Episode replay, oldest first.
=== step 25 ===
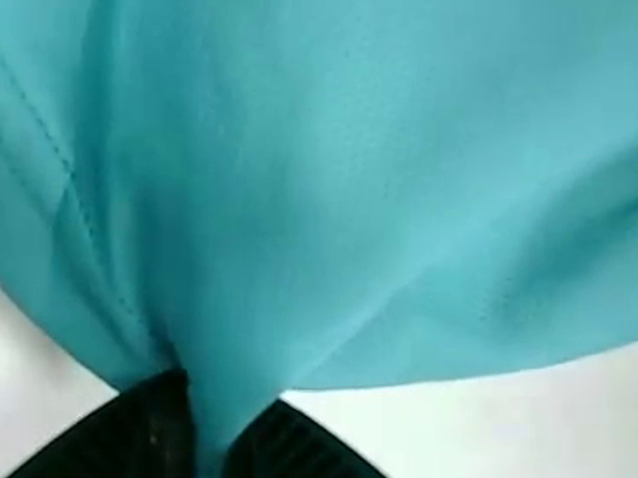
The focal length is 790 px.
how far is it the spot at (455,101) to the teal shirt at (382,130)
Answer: 12 mm
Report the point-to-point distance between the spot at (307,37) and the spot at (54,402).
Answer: 86 mm
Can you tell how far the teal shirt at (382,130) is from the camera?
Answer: 127 mm
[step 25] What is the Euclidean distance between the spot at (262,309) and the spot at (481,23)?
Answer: 56 mm
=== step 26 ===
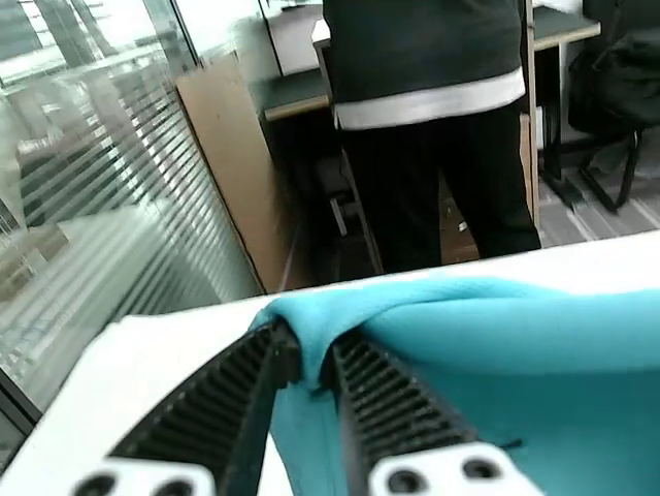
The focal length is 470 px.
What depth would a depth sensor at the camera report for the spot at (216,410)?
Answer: 89 mm
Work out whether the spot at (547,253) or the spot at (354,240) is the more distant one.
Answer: the spot at (354,240)
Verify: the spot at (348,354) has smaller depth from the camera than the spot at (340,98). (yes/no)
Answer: yes
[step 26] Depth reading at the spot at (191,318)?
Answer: 593 mm
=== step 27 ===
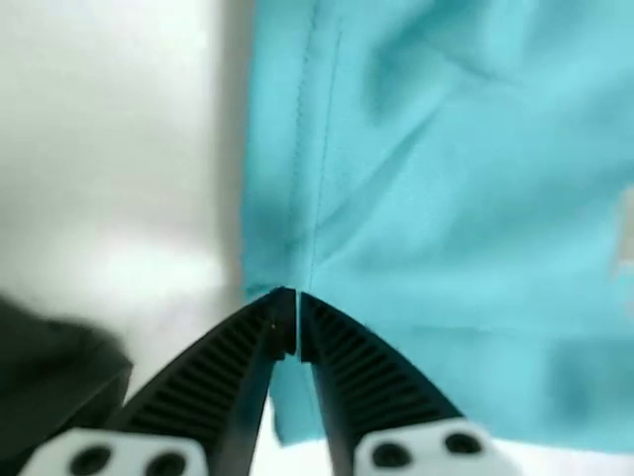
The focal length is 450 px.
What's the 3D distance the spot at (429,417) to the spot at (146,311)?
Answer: 109 mm
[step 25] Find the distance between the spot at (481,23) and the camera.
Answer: 127 mm
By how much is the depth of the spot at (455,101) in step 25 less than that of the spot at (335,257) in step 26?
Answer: 1768 mm
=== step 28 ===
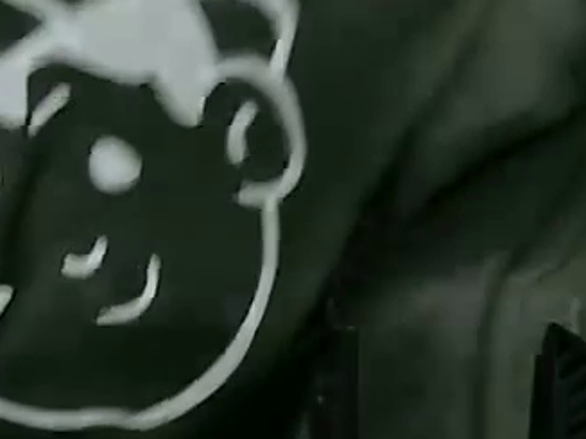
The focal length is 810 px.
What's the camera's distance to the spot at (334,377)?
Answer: 122 mm
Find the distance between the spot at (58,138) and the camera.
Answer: 156 mm
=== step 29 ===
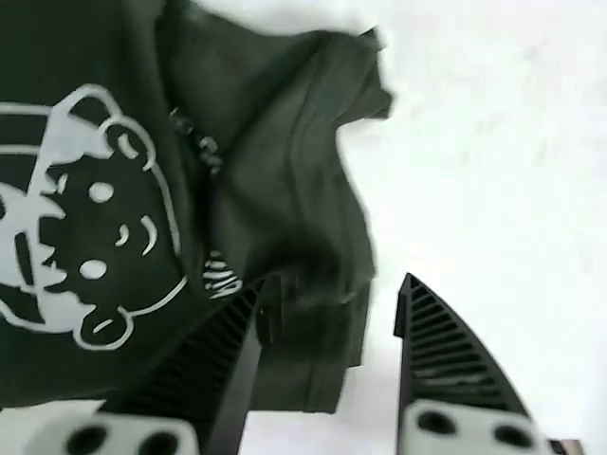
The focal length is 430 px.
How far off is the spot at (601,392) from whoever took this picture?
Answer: 258 mm
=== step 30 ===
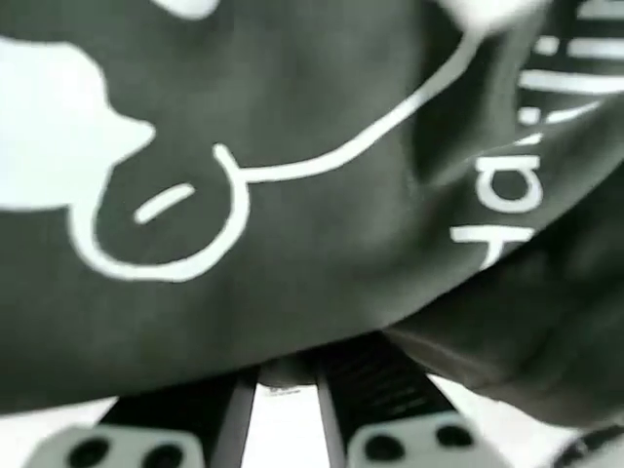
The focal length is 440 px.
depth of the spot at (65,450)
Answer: 70 mm
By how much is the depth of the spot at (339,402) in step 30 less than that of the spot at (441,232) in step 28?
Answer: 63 mm
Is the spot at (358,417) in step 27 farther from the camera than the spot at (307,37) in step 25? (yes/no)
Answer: no
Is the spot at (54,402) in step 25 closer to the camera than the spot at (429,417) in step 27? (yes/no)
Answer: no
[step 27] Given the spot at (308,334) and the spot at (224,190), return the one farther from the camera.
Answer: the spot at (224,190)
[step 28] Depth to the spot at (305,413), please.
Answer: 112 mm
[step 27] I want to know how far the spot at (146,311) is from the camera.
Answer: 158 mm
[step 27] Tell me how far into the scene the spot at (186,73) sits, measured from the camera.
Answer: 132 mm
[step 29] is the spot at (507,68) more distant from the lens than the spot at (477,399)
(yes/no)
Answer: yes
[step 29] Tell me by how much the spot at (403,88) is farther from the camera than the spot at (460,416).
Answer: 124 mm
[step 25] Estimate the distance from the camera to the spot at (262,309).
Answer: 126 mm
